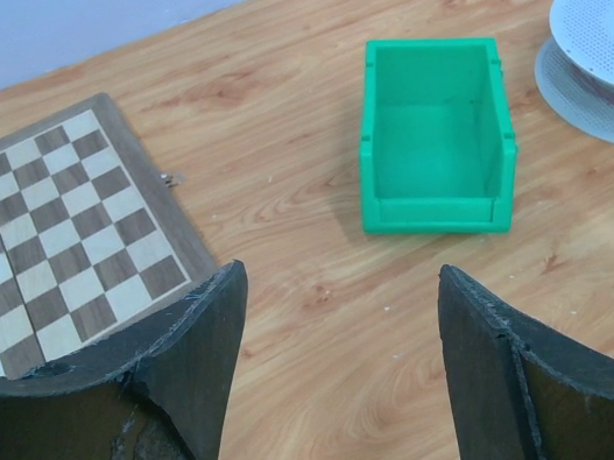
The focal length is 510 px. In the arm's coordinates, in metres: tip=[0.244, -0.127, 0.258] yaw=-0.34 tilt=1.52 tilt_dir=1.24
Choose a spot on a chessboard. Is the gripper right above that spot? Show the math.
Chessboard: pixel (33, 246)
Going straight down, the gripper lands at: (374, 450)
Gap right in the image ≈ -0.292 m
Gap up in the image ≈ 0.160 m
Image right, in the arm's axes = (cos(yaw), sin(yaw)) = (cos(-0.34), sin(-0.34)) = (0.943, -0.333)
Image up, in the arm's axes = (-sin(yaw), cos(yaw)) = (0.333, 0.943)
Move = gap right * image right + gap up * image up = -0.292 * (0.943, -0.333) + 0.160 * (0.333, 0.943) = (-0.222, 0.248) m
Target = tip + move = (0.244, -0.127) + (-0.222, 0.248) = (0.022, 0.121) m
Length of the move = sqrt((-0.222)^2 + 0.248^2) = 0.333 m
Lined up (within 0.02 m)? 0.333 >= 0.02, so no
